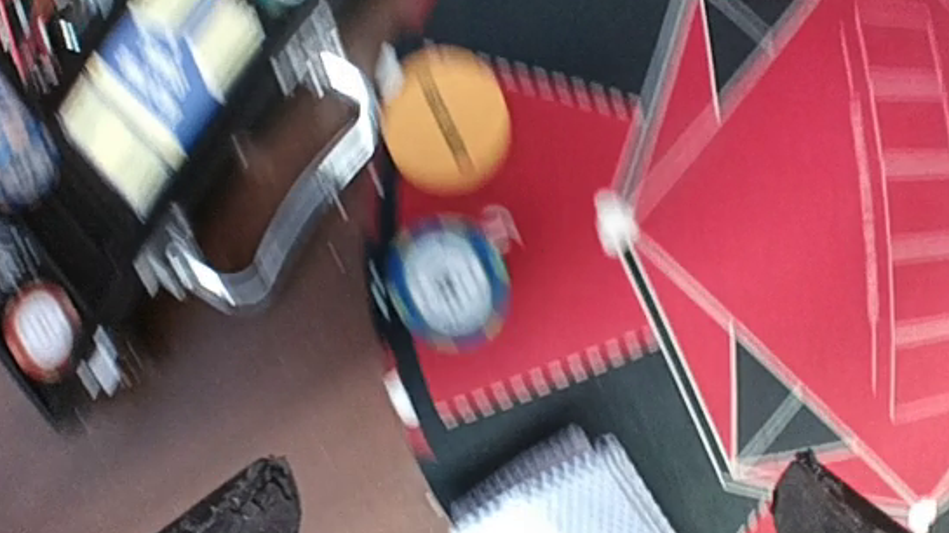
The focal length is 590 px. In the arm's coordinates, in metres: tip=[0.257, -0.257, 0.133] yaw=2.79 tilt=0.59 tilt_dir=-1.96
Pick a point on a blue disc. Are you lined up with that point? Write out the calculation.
Blue disc: pixel (446, 270)
Where the gripper would land: (531, 388)
Offset right in the picture ≈ -0.029 m
Offset up in the picture ≈ 0.044 m
Picture right, in the arm's axes = (cos(yaw), sin(yaw)) = (cos(2.79), sin(2.79)) = (-0.939, 0.344)
Picture up, in the arm's axes = (-sin(yaw), cos(yaw)) = (-0.344, -0.939)
Move = offset right × picture right + offset up × picture up = -0.029 × (-0.939, 0.344) + 0.044 × (-0.344, -0.939) = (0.012, -0.051) m
Goal = tip + move = (0.257, -0.257) + (0.012, -0.051) = (0.269, -0.308) m
Distance to move = √(0.012² + (-0.051)²) = 0.052 m
Lined up (within 0.02 m)? 0.052 ≥ 0.02, so no
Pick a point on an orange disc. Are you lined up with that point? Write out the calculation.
Orange disc: pixel (446, 121)
Where the gripper would land: (531, 388)
Offset right in the picture ≈ -0.032 m
Offset up in the picture ≈ 0.100 m
Picture right, in the arm's axes = (cos(yaw), sin(yaw)) = (cos(2.79), sin(2.79)) = (-0.939, 0.344)
Picture up, in the arm's axes = (-sin(yaw), cos(yaw)) = (-0.344, -0.939)
Move = offset right × picture right + offset up × picture up = -0.032 × (-0.939, 0.344) + 0.100 × (-0.344, -0.939) = (-0.004, -0.105) m
Goal = tip + move = (0.257, -0.257) + (-0.004, -0.105) = (0.253, -0.362) m
Distance to move = √((-0.004)² + (-0.105)²) = 0.105 m
Lined up (within 0.02 m)? 0.105 ≥ 0.02, so no
